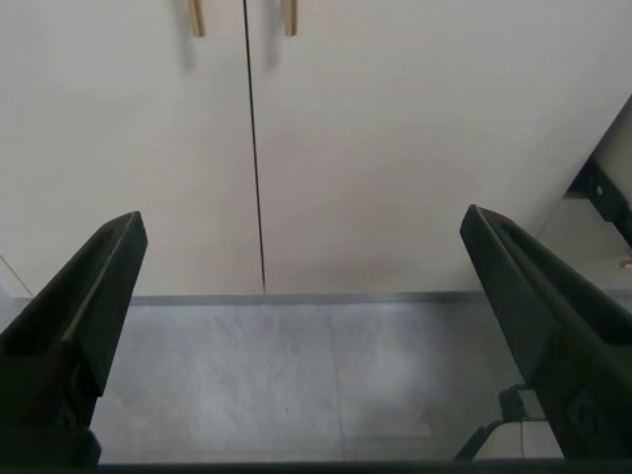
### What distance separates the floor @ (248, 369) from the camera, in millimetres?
720

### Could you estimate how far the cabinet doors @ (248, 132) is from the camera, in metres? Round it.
0.46

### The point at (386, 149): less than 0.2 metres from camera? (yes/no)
no

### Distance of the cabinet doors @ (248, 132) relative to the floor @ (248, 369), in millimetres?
430

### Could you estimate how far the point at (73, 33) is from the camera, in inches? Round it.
14

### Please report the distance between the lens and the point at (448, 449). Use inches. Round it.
26

